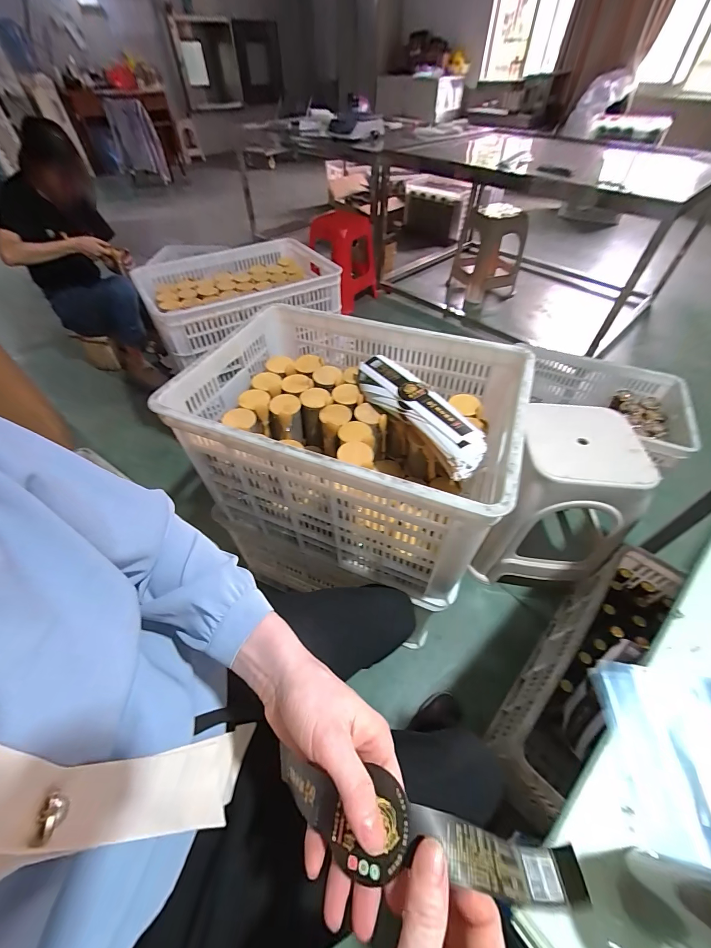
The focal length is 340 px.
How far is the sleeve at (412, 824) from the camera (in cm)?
24.7
